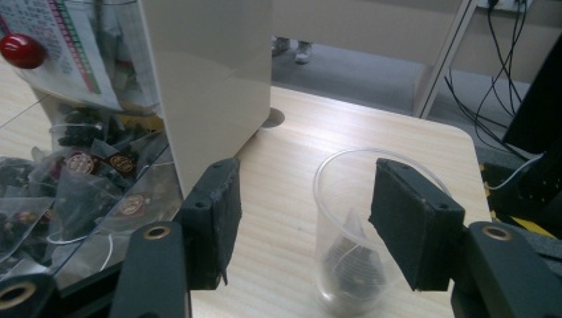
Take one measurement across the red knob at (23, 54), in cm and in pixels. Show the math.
Real span ≈ 1.6 cm
Endpoints: (23, 35), (23, 68)
Span in pixels = 68 - 35 = 33 px
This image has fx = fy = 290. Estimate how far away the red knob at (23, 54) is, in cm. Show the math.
Distance = focal length × real span / span in pixels = 290 × 1.6 / 33 = 14.1 cm
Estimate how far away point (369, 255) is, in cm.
12.1
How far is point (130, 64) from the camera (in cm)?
15.5
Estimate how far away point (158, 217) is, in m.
0.20
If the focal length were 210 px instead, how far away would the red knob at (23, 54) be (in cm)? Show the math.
Distance = focal length × real span / span in pixels = 210 × 1.6 / 33 = 10.2 cm
